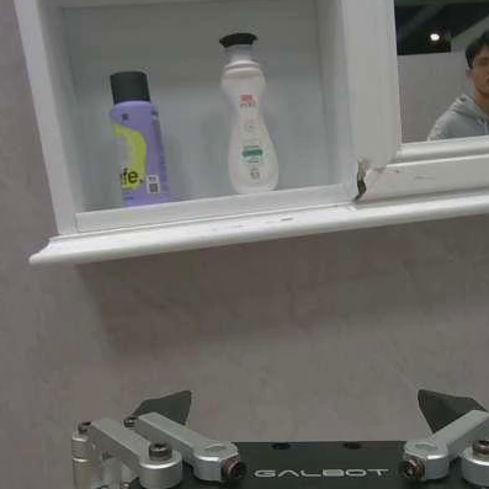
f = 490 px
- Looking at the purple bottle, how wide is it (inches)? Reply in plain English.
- To fit around the purple bottle, the fingers should spread 1.5 inches.
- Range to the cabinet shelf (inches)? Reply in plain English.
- Judging by eye, the cabinet shelf is 17.5 inches from the camera.
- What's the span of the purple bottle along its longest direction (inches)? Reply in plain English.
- At its longest, the purple bottle measures roughly 4.7 inches.
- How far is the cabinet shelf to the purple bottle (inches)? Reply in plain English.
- Measured in 3D, the distance from the cabinet shelf to the purple bottle is 3.9 inches.
